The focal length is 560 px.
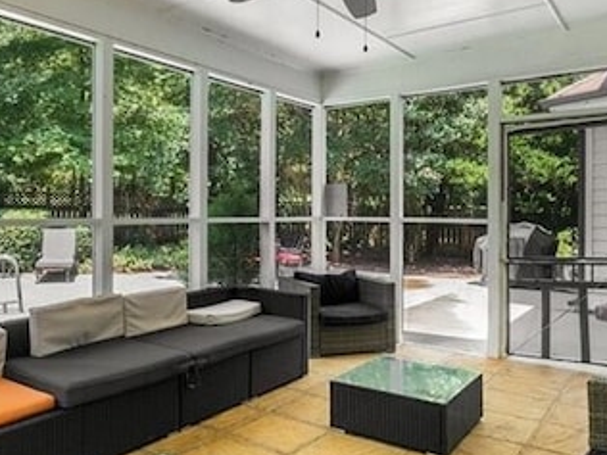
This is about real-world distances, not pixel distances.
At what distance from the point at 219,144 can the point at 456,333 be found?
10.3 ft

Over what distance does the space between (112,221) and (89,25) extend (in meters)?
1.49

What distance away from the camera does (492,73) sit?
5690 mm

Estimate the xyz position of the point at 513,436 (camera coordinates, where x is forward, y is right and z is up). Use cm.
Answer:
(378, 127, -130)

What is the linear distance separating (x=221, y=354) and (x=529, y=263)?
3.36m

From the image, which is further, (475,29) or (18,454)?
(475,29)

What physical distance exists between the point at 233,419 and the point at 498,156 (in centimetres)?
362

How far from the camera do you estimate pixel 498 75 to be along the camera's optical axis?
5.67m

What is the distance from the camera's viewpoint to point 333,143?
6734mm

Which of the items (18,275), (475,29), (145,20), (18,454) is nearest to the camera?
(18,454)

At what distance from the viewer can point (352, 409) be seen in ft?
11.8

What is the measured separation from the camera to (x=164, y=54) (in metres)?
4.67

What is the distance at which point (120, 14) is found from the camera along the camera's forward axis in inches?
166

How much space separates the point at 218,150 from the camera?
5435mm

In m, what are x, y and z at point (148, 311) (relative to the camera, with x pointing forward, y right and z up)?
(4.07, -1.17, -0.63)

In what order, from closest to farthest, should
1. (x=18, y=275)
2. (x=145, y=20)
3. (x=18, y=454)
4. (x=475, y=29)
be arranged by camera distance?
(x=18, y=454), (x=18, y=275), (x=145, y=20), (x=475, y=29)

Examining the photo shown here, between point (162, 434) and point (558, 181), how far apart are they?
14.0ft

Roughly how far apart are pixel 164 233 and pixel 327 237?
96.6 inches

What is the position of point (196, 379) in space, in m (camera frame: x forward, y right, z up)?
(3.61, -0.71, -0.99)

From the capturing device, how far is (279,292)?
16.0 ft

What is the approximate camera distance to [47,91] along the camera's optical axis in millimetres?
3819

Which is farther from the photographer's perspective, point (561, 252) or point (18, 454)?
point (561, 252)

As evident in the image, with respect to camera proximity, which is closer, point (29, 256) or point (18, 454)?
point (18, 454)
